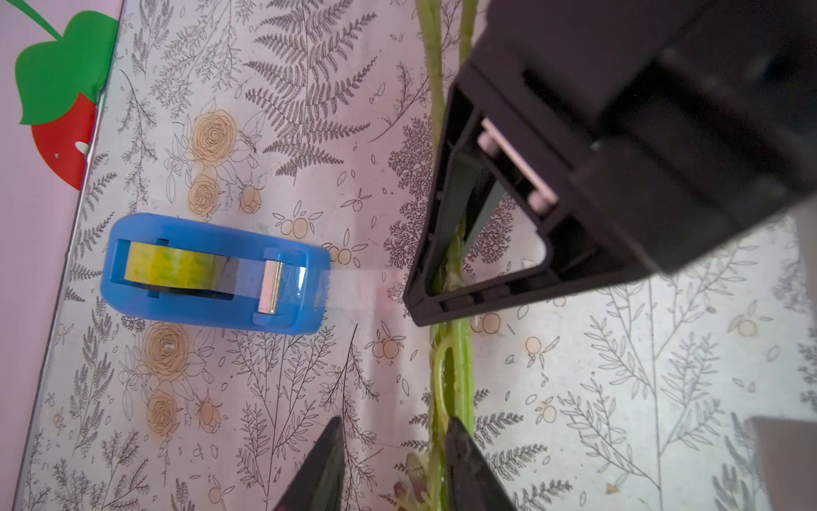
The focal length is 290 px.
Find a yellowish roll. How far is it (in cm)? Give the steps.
Pixel: (163, 267)
Edges: (171, 287), (178, 249)
Size in the image = √((178 - 171)² + (287 - 249)²) = 39 px
Actual size ≈ 1.8 cm
Depth = focal length × actual size / size in the image = 290 × 1.8 / 39 = 13.4 cm
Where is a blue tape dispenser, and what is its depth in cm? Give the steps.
Pixel: (188, 272)
Edges: (105, 259), (326, 296)
Size in the image = √((326 - 105)² + (296 - 259)²) = 224 px
Actual size ≈ 12.0 cm
Depth = focal length × actual size / size in the image = 290 × 12.0 / 224 = 15.5 cm
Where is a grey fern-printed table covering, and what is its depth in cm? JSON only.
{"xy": [265, 128], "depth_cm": 19.5}
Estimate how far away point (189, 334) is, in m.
0.20
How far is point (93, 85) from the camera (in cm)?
23.4
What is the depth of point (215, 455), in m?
0.18
